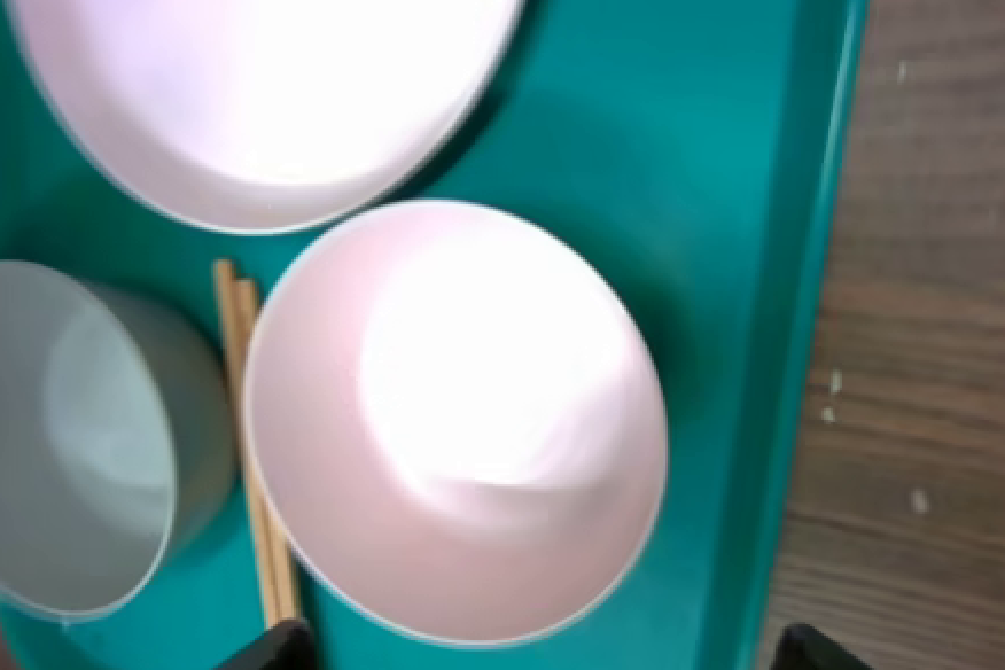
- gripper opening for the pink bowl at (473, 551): 0.115 m
